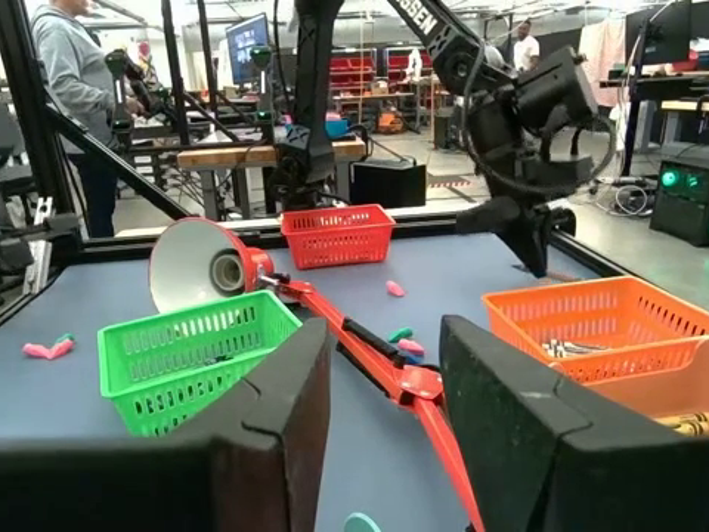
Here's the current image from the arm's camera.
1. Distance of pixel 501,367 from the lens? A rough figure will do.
0.08 m
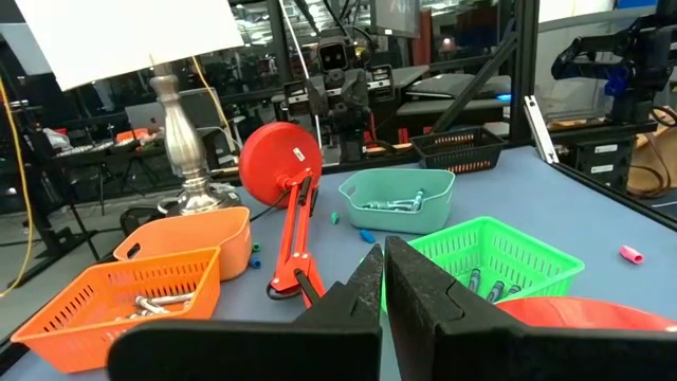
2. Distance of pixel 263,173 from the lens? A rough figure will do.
0.56 m
